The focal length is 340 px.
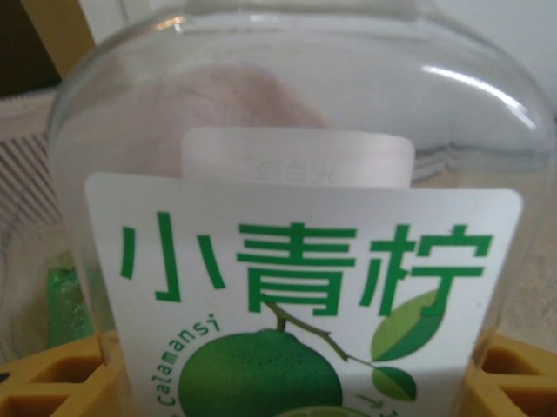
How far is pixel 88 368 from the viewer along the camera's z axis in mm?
68

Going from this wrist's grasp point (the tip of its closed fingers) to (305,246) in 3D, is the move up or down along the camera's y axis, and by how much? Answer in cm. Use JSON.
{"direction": "up", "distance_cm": 2.8}

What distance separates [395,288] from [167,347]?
38mm

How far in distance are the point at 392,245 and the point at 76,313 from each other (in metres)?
0.26

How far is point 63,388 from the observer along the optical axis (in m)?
0.06

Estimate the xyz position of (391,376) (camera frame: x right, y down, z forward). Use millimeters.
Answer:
(19, 28, 55)

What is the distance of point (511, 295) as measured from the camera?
47.4 centimetres

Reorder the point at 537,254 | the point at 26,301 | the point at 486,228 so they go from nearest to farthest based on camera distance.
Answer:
the point at 486,228 < the point at 26,301 < the point at 537,254

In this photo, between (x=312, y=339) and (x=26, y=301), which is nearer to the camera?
(x=312, y=339)

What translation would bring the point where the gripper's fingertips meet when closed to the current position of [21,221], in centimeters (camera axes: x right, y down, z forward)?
(-17.9, -2.4, 14.2)

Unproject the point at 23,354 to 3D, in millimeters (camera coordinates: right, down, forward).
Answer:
(-183, 108, 244)

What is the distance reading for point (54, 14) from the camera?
0.32 metres

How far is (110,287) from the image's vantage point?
56 millimetres

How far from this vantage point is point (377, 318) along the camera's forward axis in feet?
0.17

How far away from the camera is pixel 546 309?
1.538 ft

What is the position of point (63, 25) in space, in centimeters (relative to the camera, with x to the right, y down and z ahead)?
(-20.8, -17.9, 33.1)

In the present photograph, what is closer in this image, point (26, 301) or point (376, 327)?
point (376, 327)

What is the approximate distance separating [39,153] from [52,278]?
104mm

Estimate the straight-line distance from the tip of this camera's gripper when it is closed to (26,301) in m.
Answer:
0.25

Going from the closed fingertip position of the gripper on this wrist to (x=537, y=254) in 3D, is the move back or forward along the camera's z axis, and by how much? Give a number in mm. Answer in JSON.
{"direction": "forward", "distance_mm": 421}

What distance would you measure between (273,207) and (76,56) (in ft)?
1.34

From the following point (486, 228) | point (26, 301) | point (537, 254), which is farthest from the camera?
point (537, 254)

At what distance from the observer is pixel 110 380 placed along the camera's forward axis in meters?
0.06

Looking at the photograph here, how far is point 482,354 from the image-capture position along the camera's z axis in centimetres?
5.9

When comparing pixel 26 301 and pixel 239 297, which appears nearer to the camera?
pixel 239 297

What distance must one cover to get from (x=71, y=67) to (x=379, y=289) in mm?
425

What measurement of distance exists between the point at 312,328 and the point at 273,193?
0.075 feet
